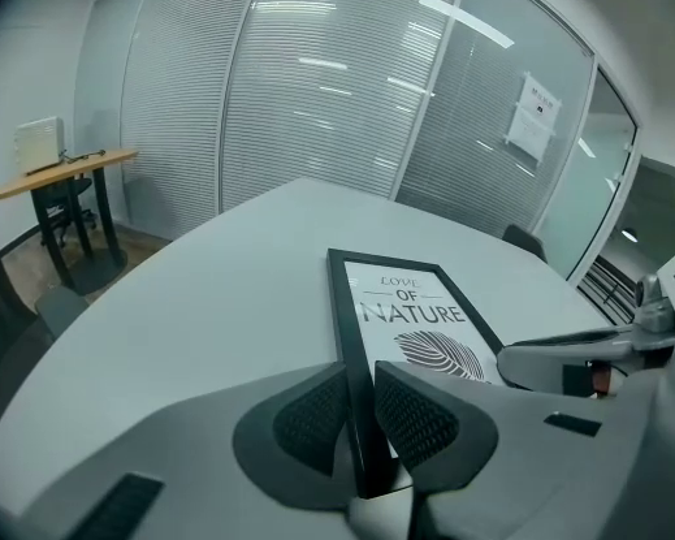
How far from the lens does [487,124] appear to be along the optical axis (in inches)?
31.40

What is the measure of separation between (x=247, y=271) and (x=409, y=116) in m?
1.177

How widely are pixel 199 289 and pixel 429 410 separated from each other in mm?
185

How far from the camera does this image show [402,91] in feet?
2.625

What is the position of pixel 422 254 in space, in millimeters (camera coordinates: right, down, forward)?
(140, -26, 308)

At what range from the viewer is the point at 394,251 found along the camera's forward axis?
0.291 metres

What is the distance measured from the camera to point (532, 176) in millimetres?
883

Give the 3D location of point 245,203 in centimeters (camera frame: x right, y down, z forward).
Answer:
(-16.4, -11.6, 32.6)

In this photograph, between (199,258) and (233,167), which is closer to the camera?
(199,258)

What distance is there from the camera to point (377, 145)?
979mm

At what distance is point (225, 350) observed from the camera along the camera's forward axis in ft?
0.403

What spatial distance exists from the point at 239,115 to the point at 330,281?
1338mm

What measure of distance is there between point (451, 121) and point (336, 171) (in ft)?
2.406

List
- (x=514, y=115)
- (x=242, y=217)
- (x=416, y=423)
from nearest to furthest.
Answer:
(x=416, y=423) < (x=242, y=217) < (x=514, y=115)

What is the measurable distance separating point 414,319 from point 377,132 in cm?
112.8

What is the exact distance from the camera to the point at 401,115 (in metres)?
0.872

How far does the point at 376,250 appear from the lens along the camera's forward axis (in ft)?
0.918

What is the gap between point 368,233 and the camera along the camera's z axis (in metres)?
0.328

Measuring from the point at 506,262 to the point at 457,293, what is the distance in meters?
0.364

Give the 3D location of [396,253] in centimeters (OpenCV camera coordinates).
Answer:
(8.8, -2.6, 28.8)

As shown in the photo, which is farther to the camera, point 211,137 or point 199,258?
point 211,137

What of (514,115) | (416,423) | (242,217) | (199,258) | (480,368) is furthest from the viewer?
(514,115)

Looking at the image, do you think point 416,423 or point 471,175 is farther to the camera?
point 471,175
